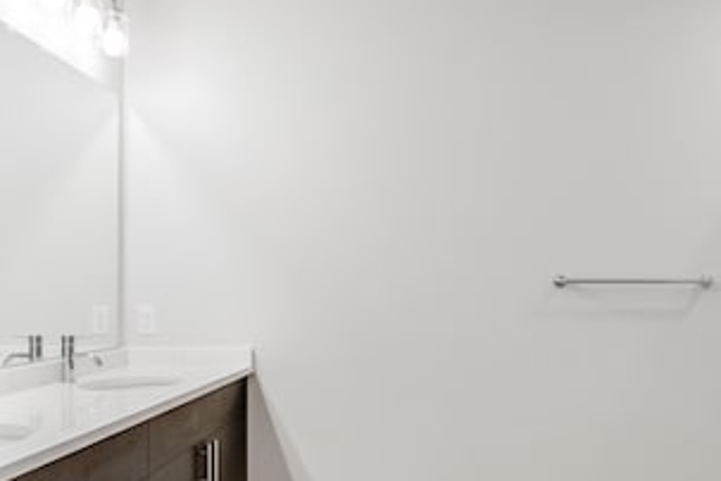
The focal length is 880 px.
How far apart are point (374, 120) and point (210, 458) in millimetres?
1415

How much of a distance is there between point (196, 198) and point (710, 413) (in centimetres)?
217

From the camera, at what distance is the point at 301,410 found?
344cm

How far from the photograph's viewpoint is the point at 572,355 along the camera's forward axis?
11.1ft

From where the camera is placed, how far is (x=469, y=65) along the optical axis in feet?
11.4

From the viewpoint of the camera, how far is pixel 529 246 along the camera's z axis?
3.40 meters

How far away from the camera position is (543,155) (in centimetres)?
341

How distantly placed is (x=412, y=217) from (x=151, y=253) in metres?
1.02

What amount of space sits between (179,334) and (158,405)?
3.98ft

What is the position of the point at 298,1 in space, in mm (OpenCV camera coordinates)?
(-227, -915, 3535)

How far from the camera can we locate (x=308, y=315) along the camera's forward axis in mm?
3453

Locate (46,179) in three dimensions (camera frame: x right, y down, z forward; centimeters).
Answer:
(-98, -18, 293)

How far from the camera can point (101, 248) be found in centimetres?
335

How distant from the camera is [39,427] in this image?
1.91m

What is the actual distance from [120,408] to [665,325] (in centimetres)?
212

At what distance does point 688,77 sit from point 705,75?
0.07 m

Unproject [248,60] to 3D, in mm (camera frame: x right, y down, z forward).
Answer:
(-418, -683, 3526)

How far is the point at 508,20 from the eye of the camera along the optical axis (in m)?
3.47
